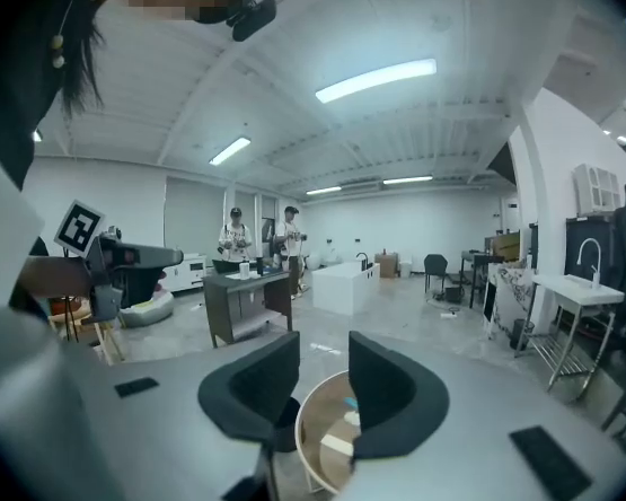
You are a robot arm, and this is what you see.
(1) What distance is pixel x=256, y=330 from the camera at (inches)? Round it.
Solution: approximately 73 in
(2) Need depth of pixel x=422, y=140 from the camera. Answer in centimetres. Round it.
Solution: approximately 231 cm
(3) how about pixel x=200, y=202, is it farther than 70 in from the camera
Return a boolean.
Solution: true
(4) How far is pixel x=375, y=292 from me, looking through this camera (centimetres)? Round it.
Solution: approximately 297 cm
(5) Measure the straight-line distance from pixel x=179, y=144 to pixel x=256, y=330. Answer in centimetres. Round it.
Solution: approximately 328 cm
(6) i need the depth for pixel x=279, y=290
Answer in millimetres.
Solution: approximately 1886 mm
